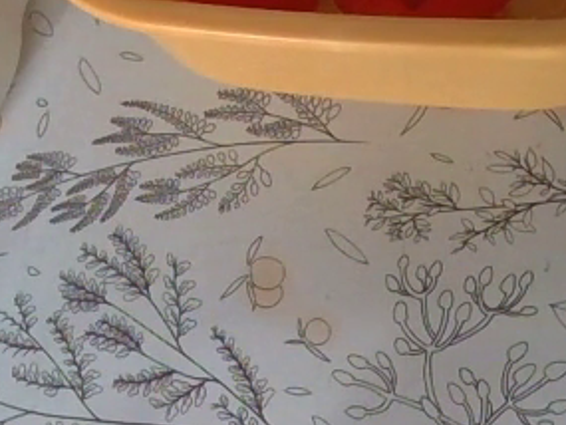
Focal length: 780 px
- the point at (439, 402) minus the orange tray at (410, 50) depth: 4.5 cm
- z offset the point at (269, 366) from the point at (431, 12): 3.4 cm
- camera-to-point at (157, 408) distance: 20.1 cm
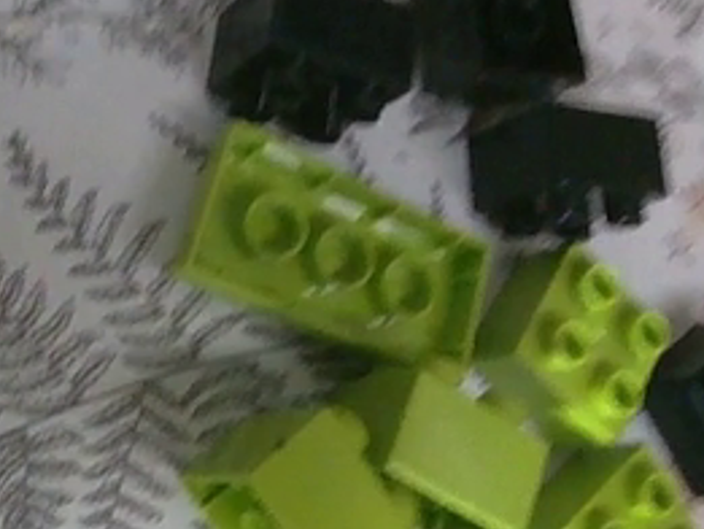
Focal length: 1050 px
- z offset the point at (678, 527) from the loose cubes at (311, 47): 4.1 cm
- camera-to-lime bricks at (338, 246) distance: 21.4 cm
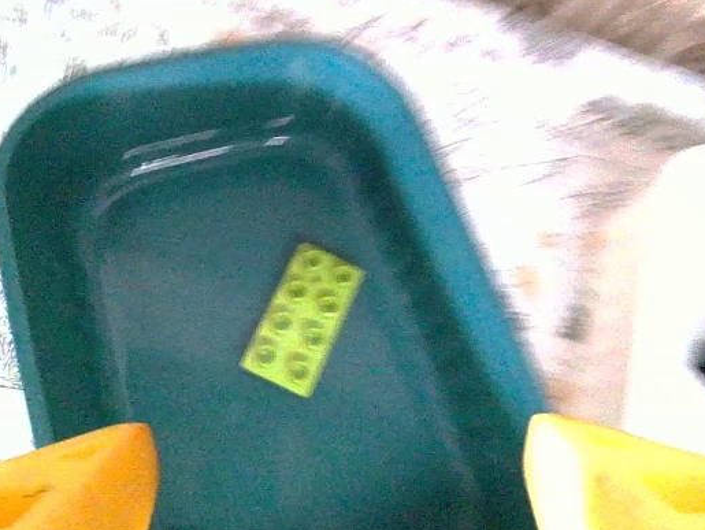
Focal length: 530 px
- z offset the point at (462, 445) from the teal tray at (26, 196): 5.5 cm
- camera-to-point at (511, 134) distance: 31.5 cm
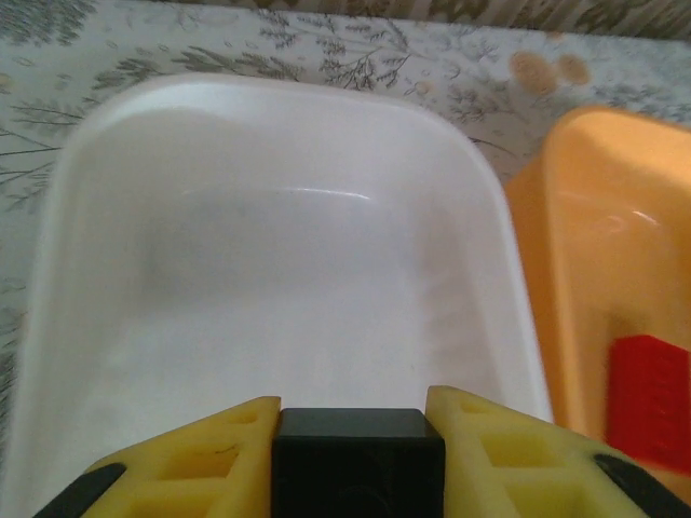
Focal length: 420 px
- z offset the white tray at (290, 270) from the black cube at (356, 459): 13.4 cm
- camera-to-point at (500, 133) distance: 27.6 cm
